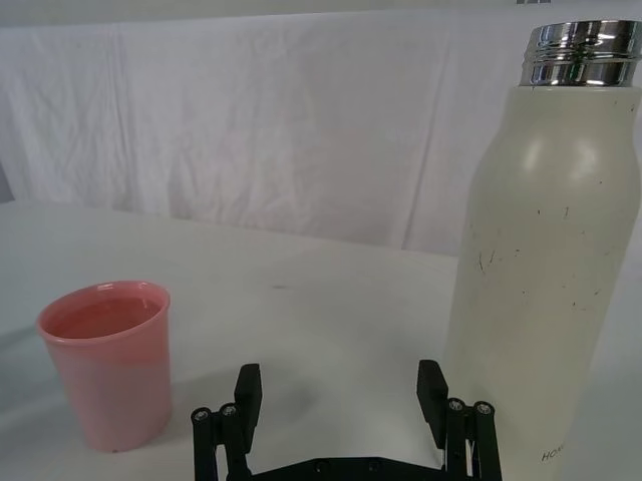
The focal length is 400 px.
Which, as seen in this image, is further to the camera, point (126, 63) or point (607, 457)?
point (126, 63)

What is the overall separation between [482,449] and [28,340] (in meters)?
0.372

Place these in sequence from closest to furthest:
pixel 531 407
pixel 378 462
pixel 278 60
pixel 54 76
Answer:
pixel 378 462
pixel 531 407
pixel 278 60
pixel 54 76

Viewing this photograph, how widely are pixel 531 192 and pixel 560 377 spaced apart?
0.273ft

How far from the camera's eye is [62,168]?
0.790m

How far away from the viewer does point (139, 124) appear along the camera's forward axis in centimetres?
69.5

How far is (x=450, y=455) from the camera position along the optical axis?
0.437 feet

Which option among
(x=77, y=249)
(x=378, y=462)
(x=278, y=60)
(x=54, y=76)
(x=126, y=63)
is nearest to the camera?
(x=378, y=462)

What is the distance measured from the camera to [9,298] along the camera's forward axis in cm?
40.8

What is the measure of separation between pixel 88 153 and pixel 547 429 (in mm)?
842

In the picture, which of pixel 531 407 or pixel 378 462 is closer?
pixel 378 462

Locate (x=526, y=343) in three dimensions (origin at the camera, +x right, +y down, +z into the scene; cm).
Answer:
(8.6, 4.1, 16.7)

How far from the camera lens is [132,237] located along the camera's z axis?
581 mm

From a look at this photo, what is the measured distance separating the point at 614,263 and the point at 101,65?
2.614ft

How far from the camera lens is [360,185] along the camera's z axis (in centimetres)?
59.8

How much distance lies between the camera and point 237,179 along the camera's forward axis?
666mm

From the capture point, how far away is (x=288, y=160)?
0.625 metres

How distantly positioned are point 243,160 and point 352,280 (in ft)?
1.026

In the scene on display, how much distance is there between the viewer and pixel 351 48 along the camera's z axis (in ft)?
1.770

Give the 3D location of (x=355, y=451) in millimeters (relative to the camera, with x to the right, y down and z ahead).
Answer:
(18, 123, 236)

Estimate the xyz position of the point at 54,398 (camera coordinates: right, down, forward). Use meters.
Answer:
(-0.188, 0.106, 0.272)

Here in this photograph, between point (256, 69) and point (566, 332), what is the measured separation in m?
0.566

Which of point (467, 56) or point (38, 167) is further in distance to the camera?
point (38, 167)
